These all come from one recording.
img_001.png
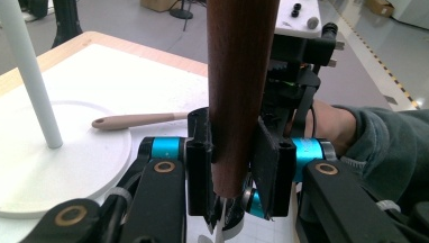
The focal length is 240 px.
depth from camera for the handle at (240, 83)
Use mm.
Approx. 81mm
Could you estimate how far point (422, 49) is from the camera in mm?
Approx. 3339mm
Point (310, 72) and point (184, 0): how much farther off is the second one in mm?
Approx. 2727mm
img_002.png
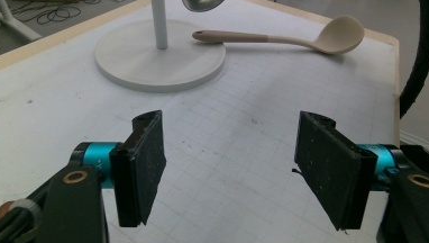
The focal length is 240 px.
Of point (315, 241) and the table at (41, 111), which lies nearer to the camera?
Point (315, 241)
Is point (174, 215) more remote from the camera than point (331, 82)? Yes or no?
No
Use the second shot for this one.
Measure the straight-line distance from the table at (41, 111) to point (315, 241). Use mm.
Approx. 328mm
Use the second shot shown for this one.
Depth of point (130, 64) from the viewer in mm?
Approx. 353mm
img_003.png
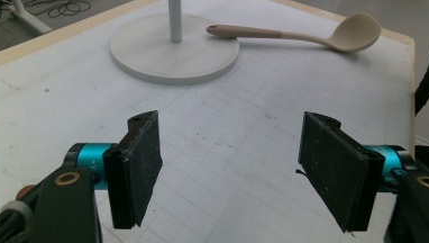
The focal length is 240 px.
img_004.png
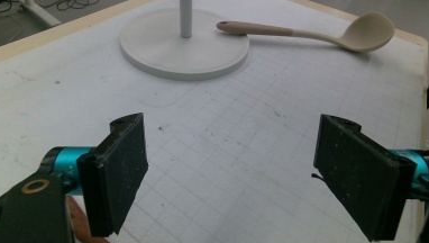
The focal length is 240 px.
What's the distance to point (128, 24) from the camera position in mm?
Approx. 398mm
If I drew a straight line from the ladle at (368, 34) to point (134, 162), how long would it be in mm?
Approx. 492mm
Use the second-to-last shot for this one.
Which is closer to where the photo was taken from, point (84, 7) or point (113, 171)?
Point (113, 171)
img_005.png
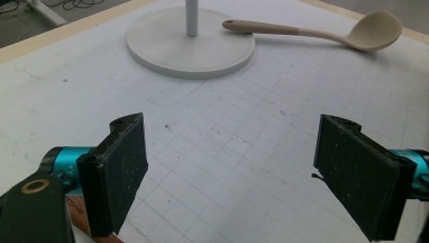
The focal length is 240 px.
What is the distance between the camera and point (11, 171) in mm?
Approx. 219mm
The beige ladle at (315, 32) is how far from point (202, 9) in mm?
Approx. 212mm
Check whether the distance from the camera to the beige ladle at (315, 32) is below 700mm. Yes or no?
Yes
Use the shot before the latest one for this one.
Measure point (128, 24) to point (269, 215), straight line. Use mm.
Approx. 359mm
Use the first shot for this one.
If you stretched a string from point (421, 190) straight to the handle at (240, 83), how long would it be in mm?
Approx. 398mm
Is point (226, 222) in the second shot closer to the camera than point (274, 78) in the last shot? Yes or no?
Yes
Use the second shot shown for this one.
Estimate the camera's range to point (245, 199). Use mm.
Approx. 238mm
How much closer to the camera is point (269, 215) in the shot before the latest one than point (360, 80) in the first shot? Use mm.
2127mm
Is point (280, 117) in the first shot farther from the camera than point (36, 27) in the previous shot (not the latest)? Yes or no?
No
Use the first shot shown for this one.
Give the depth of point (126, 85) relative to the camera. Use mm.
Approx. 495mm
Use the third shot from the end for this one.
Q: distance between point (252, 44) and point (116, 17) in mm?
Approx. 263mm
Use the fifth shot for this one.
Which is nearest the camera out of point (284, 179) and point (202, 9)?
Point (284, 179)
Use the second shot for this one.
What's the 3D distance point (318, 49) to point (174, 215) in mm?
Approx. 388mm
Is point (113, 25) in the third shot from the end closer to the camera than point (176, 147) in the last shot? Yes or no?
No
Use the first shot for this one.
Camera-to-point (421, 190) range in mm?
Approx. 346mm
